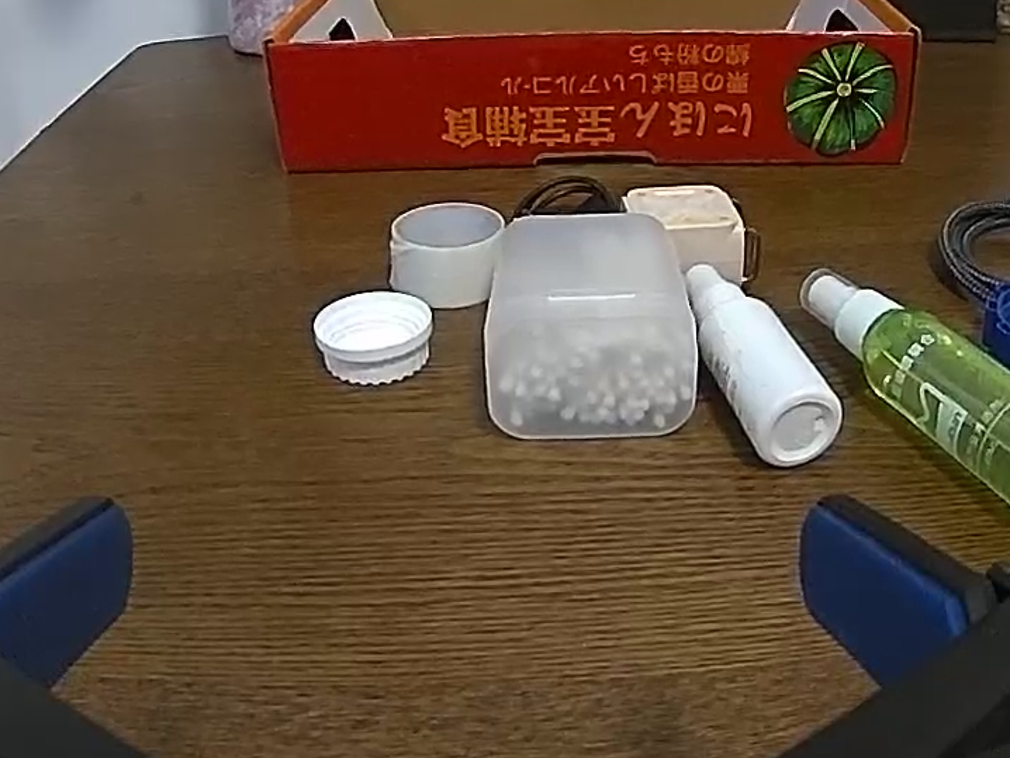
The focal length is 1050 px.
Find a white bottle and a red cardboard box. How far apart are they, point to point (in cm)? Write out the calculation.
White bottle: at (760, 364), depth ≈ 31.4 cm
Red cardboard box: at (591, 118), depth ≈ 52.5 cm
Gap across the image ≈ 10.4 cm
Depth gap = 52.5 - 31.4 = 21.1 cm
Total distance = √(gap across the image² + depth gap²) = √(10.4² + 21.1²) = 23.5 cm
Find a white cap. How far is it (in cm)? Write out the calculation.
Pixel: (373, 336)
Edge pixels: (312, 338), (431, 338)
Span in the image = 431 - 312 = 119 px
Physical span ≈ 4.2 cm
Distance from the camera = focal length · physical span / span in the image = 1050 · 4.2 / 119 = 37.1 cm
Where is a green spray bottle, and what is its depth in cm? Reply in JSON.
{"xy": [961, 393], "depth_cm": 29.0}
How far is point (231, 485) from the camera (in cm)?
31.8
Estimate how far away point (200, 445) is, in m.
0.34
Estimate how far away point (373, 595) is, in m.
0.27
